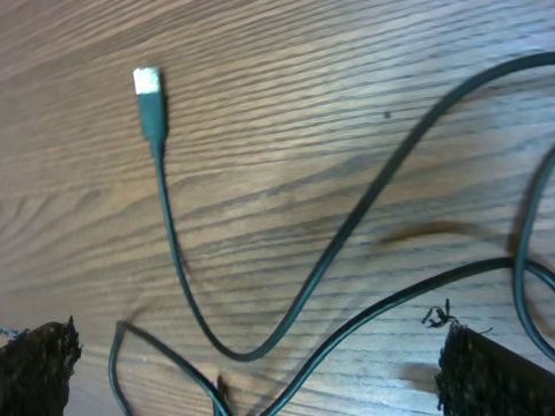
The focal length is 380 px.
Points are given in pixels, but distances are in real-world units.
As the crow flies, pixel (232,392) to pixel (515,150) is 0.20 m.
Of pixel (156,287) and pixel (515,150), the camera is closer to pixel (515,150).
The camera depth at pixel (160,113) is 0.21 m.
